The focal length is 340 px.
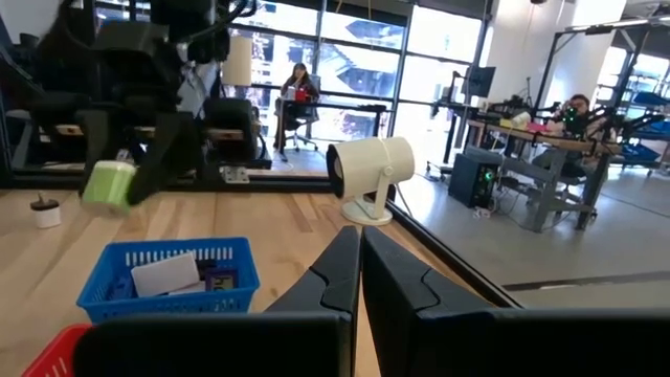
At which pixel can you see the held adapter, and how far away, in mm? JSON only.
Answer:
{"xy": [108, 181], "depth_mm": 248}

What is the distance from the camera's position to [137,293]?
35.9cm

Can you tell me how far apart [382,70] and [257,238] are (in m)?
4.13

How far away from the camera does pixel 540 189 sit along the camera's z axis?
301.9cm

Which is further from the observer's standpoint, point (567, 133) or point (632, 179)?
point (632, 179)

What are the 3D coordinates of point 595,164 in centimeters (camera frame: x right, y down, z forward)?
(229.6, -17.7, 296.0)

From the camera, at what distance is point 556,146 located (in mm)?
2805

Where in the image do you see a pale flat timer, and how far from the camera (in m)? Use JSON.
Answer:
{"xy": [166, 273], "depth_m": 0.367}

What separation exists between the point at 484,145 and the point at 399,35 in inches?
67.95

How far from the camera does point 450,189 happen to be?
3.58m

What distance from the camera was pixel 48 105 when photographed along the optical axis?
28.7 cm

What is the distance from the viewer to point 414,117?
446.8 cm

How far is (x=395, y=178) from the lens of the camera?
2.127ft

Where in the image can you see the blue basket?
(168, 295)

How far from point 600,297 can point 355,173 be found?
2281 millimetres

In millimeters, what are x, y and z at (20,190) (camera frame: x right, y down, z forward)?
(-564, 9, 610)

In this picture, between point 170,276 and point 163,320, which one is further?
point 170,276

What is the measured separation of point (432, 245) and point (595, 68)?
410.1 cm

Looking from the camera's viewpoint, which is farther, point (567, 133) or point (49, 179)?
point (567, 133)

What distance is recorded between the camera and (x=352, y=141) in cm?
65.1
